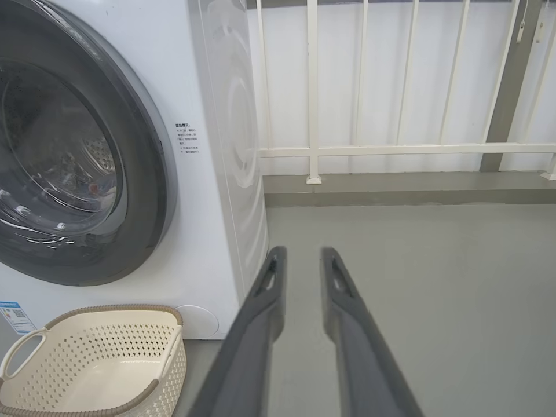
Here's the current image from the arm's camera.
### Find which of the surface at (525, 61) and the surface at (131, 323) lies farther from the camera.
The surface at (525, 61).

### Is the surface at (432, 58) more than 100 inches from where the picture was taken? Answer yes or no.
No.

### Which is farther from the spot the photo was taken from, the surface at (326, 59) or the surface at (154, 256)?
The surface at (326, 59).

